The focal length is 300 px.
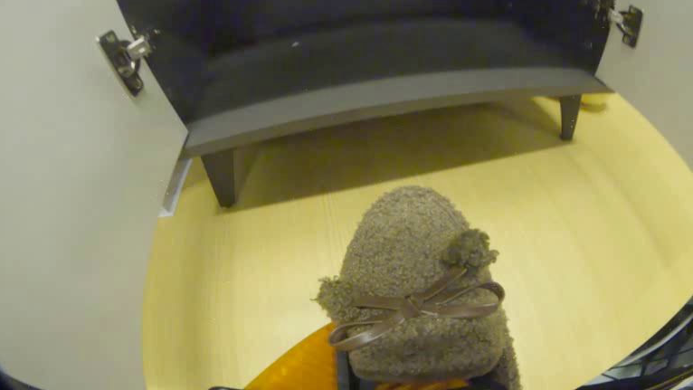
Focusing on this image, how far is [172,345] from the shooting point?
0.604 ft

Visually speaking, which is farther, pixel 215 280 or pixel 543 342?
pixel 215 280

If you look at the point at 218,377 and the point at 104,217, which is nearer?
the point at 104,217

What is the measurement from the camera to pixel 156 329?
7.61 inches

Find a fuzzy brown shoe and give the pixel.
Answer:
[419,280]

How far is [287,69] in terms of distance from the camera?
0.204m

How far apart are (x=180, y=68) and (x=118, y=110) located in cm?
10.3

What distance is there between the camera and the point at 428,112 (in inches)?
12.89

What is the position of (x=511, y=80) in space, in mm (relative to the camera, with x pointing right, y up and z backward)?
(118, 91, -165)

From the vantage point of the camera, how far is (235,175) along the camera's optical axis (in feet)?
0.992

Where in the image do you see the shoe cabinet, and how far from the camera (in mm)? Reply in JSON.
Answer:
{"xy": [355, 35], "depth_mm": 240}

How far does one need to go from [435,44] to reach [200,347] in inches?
13.80

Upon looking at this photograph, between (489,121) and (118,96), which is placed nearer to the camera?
(118,96)

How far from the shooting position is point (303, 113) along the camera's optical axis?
0.522 ft

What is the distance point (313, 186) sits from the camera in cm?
27.7

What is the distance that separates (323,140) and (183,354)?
0.936 feet

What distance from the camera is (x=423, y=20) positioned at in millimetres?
262

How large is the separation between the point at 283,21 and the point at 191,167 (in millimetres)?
250

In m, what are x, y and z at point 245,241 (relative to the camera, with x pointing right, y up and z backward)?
(-0.091, -0.048, -0.247)
